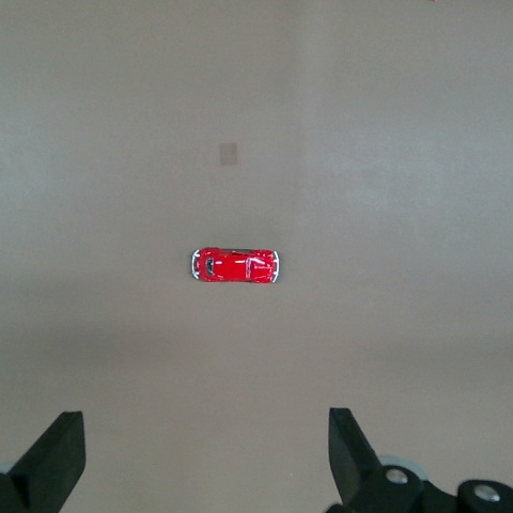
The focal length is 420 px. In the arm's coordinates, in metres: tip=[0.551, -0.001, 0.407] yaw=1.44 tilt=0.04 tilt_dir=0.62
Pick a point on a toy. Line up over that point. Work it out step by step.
Toy: at (234, 265)
Spot straight below the gripper: (219, 274)
Error right in the picture ≈ 0.020 m
Error up in the picture ≈ 0.012 m
Picture right, in the arm's axes = (cos(yaw), sin(yaw)) = (cos(1.44), sin(1.44)) = (0.130, 0.991)
Picture up, in the arm's axes = (-sin(yaw), cos(yaw)) = (-0.991, 0.130)
Move = error right * picture right + error up * picture up = 0.020 * (0.130, 0.991) + 0.012 * (-0.991, 0.130) = (-0.009, 0.021) m
New position = tip + move = (0.551, -0.001) + (-0.009, 0.021) = (0.542, 0.020) m
Length of the move = sqrt((-0.009)^2 + 0.021^2) = 0.023 m
Already lined up (within 0.02 m)? 0.023 >= 0.02, so no
